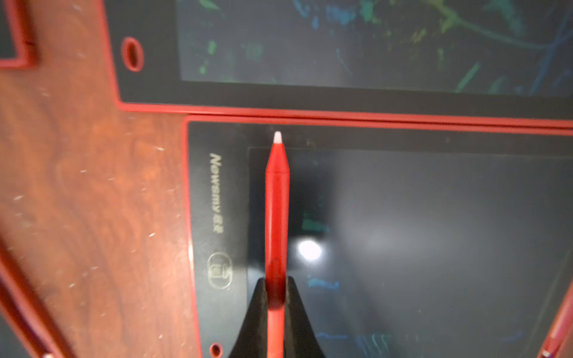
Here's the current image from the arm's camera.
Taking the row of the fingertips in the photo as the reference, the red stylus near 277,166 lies above it.
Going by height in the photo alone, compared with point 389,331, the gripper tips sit higher.
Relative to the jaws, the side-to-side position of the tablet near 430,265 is 3.2 inches to the right.
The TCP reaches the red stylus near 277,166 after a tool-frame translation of 0.1 inches to the left, 2.3 inches up and 0.3 inches forward.
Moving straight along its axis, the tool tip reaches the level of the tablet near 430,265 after 0.6 inches.
